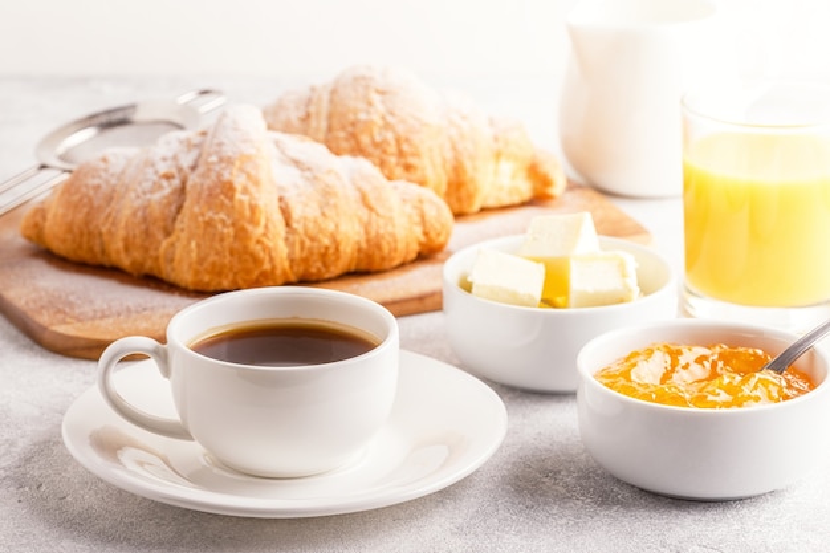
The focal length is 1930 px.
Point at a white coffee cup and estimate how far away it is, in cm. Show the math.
Pixel: (268, 395)
Endpoints: (98, 382), (395, 385)
Size in the image = √((395 - 98)² + (385 - 382)²) = 297 px
True size ≈ 9.7 cm
Distance from the camera = focal length × true size / size in the image = 1930 × 9.7 / 297 = 63.0 cm
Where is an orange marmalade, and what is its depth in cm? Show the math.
Pixel: (702, 375)
Endpoints: (598, 373), (813, 383)
Size in the image = √((813 - 598)² + (383 - 373)²) = 215 px
True size ≈ 7.3 cm
Distance from the camera = focal length × true size / size in the image = 1930 × 7.3 / 215 = 65.5 cm
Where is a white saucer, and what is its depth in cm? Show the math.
Pixel: (385, 471)
Endpoints: (74, 455), (500, 439)
Size in the image = √((500 - 74)² + (455 - 439)²) = 426 px
True size ≈ 14.3 cm
Distance from the camera = focal length × true size / size in the image = 1930 × 14.3 / 426 = 64.8 cm
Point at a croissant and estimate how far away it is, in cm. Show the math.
Pixel: (236, 208)
Endpoints: (33, 208), (451, 216)
Size in the image = √((451 - 33)² + (216 - 208)²) = 418 px
True size ≈ 18.3 cm
Distance from the camera = focal length × true size / size in the image = 1930 × 18.3 / 418 = 84.5 cm
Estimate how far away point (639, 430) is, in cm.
63.3
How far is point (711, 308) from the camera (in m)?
0.789
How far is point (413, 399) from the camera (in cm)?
69.3
